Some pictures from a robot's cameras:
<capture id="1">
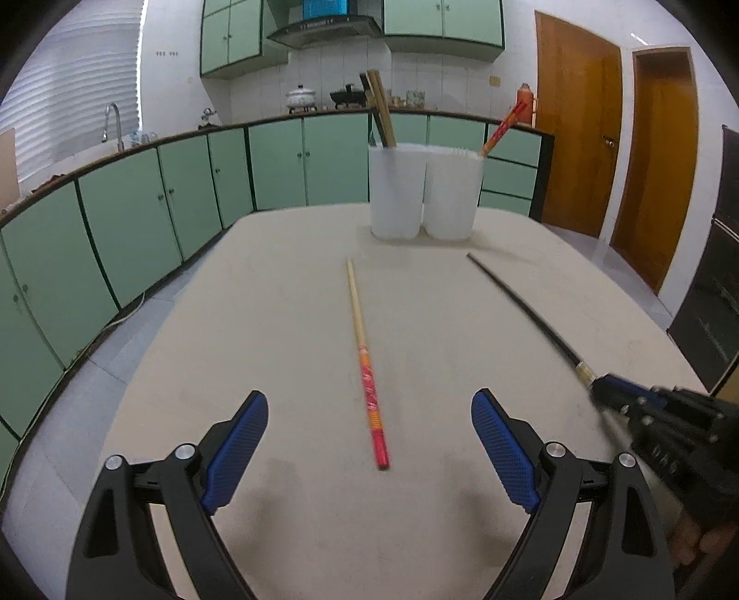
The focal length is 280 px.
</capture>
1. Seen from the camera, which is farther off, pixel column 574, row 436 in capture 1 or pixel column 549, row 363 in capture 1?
Pixel column 549, row 363 in capture 1 is the more distant one.
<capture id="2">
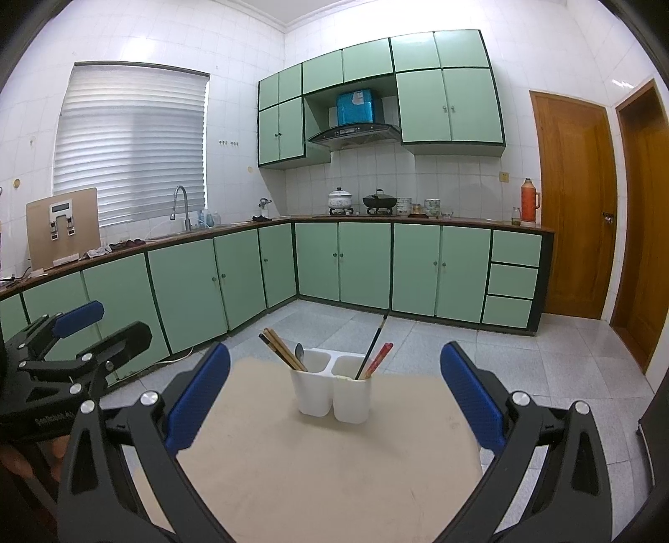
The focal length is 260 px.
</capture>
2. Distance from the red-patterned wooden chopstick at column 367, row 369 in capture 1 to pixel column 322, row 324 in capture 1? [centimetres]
Straight line: 6.3 cm.
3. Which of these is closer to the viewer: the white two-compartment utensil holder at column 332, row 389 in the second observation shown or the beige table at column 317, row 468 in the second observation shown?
Looks like the beige table.
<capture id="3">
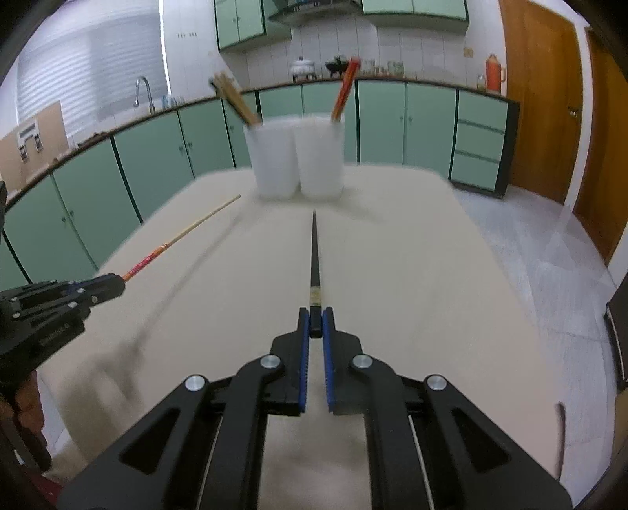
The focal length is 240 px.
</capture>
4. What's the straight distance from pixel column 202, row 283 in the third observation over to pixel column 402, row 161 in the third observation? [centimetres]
Around 177.3 cm, point to point.
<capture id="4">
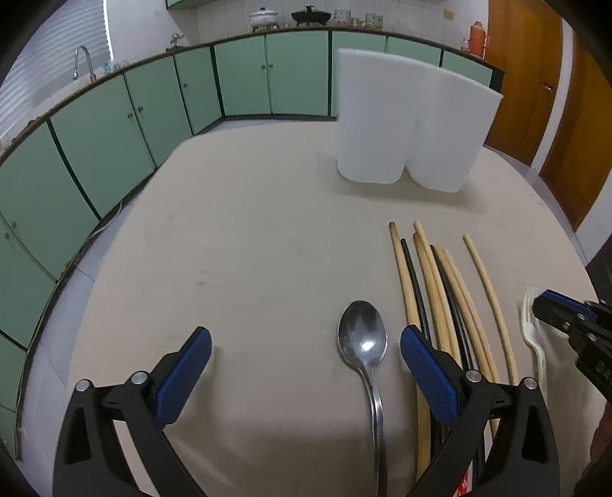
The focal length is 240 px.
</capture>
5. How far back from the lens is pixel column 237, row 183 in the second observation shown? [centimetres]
About 230.2 cm.
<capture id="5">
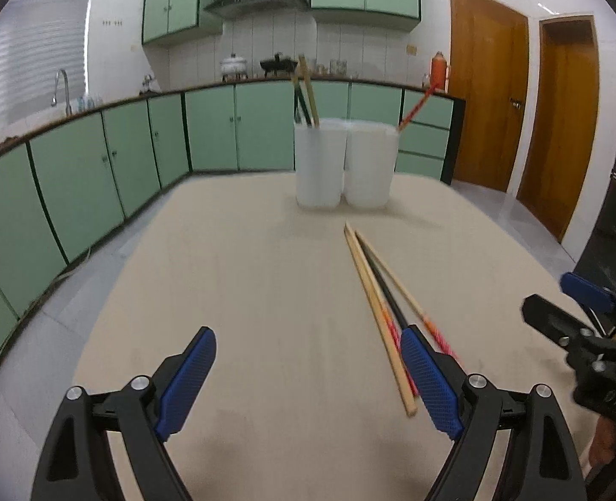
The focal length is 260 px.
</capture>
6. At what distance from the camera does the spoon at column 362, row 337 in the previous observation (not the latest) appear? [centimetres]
About 11.5 cm.
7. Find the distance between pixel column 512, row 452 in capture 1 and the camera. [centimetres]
The depth is 7.3 cm.
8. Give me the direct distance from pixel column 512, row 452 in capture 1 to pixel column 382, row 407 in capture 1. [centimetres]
Looks like 10.0 cm.
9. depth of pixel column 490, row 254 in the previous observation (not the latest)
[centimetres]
The camera is 15.6 cm from pixel column 490, row 254 in the previous observation (not the latest).
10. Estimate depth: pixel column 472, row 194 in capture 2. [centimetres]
Somewhere near 191.8 cm.
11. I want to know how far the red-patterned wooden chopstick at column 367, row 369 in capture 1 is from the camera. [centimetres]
18.6 cm from the camera.
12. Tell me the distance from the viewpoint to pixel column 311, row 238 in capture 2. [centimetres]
Estimated at 224.4 cm.
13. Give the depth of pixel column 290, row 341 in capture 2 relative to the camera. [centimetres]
171.3 cm or so.
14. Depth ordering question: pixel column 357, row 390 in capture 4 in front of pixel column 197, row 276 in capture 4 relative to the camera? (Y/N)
Y.
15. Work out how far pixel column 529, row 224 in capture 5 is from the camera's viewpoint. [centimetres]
Estimated at 154.8 cm.
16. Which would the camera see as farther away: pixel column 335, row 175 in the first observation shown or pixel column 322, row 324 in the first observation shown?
Pixel column 335, row 175 in the first observation shown sits farther back.
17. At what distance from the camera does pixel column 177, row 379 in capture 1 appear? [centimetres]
I'd say 17.5 cm.
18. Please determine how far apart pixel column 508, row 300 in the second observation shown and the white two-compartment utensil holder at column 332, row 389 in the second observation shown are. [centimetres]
Straight line: 162.7 cm.
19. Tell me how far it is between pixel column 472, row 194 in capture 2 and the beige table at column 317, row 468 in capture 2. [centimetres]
Straight line: 223.5 cm.
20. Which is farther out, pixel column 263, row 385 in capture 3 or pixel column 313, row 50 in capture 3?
Pixel column 313, row 50 in capture 3 is more distant.
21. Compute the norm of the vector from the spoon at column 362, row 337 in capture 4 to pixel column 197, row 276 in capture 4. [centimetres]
Around 11.4 cm, point to point.
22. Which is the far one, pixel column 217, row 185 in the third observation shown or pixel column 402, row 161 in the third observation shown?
Pixel column 402, row 161 in the third observation shown is more distant.
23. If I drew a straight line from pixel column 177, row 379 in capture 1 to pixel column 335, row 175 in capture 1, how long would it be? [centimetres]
Close to 187.9 cm.
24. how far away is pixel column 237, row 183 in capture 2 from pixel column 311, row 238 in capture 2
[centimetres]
Close to 96.2 cm.
